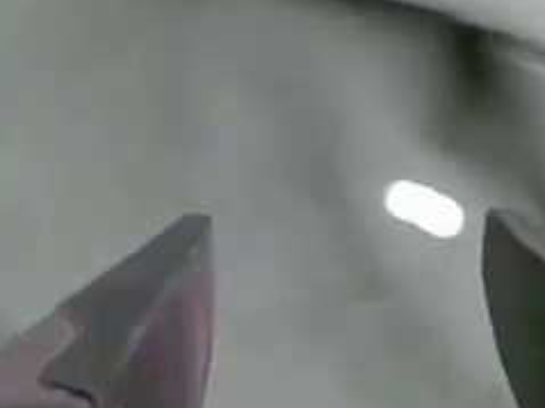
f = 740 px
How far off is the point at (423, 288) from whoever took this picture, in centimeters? roughly 26.1cm
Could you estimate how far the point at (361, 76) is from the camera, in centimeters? roughly 26.0cm
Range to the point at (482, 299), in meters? roughly 0.260m
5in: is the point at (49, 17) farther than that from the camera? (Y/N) Y
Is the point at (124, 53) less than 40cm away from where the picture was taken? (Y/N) Y
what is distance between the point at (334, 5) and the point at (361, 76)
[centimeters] roughly 2.8cm
